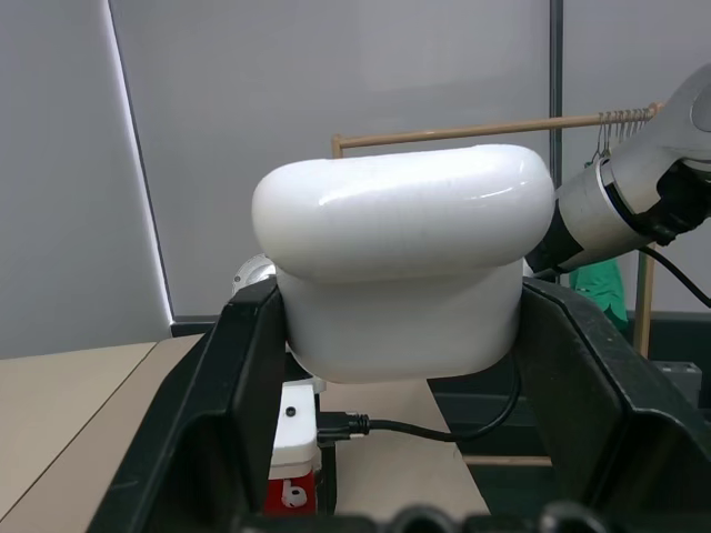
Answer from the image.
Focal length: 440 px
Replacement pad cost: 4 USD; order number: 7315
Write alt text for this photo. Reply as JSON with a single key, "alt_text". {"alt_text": "Black gripper jaws around a glossy white rounded object, with a robot arm and a wooden clothes rail behind"}
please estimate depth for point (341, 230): roughly 0.072m
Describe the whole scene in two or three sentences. A glossy white rounded object sits between two black gripper jaws in the foreground. Behind it are a light tabletop, a black cable, part of a white and grey robot arm, and a wooden rail with hangers. Plain grey panels fill the background.
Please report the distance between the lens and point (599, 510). roughly 0.066m
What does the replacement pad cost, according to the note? 4 USD
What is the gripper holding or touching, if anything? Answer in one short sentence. It is holding a glossy white object with a rounded, wider top.
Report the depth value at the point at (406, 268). roughly 0.076m
